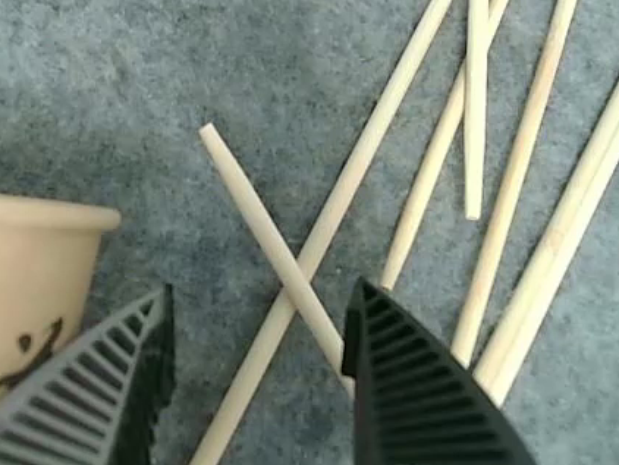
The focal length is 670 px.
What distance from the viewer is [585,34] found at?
199mm

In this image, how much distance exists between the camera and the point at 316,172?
0.168m

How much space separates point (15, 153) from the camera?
0.146 metres

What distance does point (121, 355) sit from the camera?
0.106 meters

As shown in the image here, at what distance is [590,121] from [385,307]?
0.335ft

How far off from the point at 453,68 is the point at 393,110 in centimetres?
2.3

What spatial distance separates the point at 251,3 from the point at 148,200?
57mm

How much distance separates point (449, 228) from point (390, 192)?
1.8 centimetres

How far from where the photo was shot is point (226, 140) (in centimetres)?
16.2

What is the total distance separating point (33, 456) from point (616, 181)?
17.3 cm

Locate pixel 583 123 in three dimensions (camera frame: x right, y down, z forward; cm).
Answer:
(7.6, -3.1, 19.6)

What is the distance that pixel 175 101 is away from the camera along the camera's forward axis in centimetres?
15.9

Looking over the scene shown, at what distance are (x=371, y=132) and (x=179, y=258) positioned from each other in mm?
59

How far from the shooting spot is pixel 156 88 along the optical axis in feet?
0.517

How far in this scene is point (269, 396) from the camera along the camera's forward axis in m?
0.162

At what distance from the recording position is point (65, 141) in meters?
0.150

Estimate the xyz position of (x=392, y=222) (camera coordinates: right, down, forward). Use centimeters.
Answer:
(2.1, -0.3, 17.6)

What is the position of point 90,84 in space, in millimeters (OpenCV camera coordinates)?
(-52, -35, 152)
